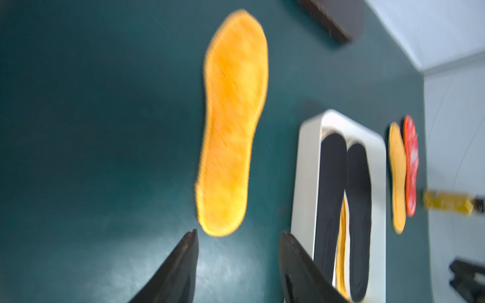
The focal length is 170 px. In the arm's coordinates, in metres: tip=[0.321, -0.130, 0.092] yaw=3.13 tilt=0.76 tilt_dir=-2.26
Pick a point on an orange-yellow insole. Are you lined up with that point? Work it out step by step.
Orange-yellow insole: at (233, 125)
Going straight down, the gripper lands at: (198, 210)
Gap right in the picture ≈ 0.034 m
Gap up in the picture ≈ 0.080 m
Picture right, in the arm's axes = (cos(yaw), sin(yaw)) = (cos(3.13), sin(3.13)) = (-1.000, 0.012)
Picture up, in the arm's axes = (-sin(yaw), cos(yaw)) = (-0.012, -1.000)
Move = gap right · picture right + gap up · picture up = 0.034 · (-1.000, 0.012) + 0.080 · (-0.012, -1.000) = (-0.035, -0.080) m
New position = tip + move = (0.321, -0.130) + (-0.035, -0.080) = (0.286, -0.210) m
Distance to move = √((-0.035)² + (-0.080)²) = 0.087 m
Lined up (within 0.02 m)? 0.087 ≥ 0.02, so no
